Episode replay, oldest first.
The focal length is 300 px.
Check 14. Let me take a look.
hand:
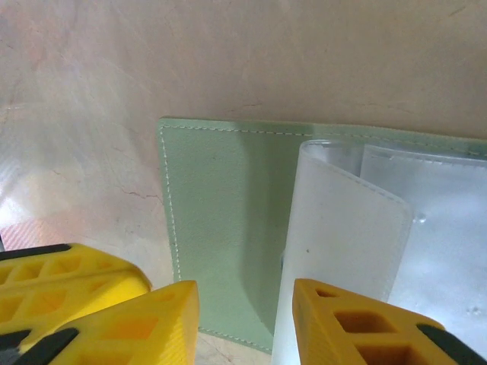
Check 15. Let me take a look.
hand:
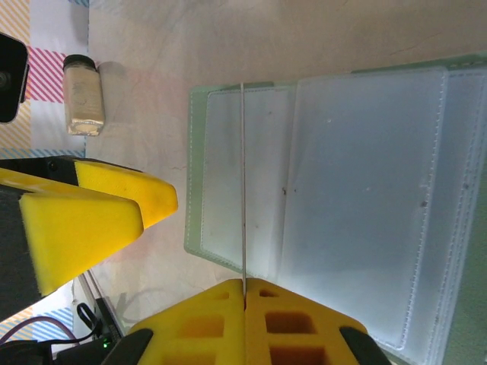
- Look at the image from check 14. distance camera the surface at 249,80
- The distance between the lens and the surface at 249,80 is 11.2 centimeters.
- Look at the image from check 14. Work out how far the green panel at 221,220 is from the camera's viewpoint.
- The camera sees the green panel at 221,220 at a depth of 14.2 centimeters.
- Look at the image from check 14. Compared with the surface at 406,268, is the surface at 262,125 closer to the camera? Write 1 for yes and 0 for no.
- 0
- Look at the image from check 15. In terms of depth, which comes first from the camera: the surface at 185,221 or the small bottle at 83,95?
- Looking at the surface at 185,221 and the small bottle at 83,95, what sits nearer the lens is the surface at 185,221.
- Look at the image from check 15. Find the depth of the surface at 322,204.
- Looking through the camera, the surface at 322,204 is about 12.3 centimeters away.
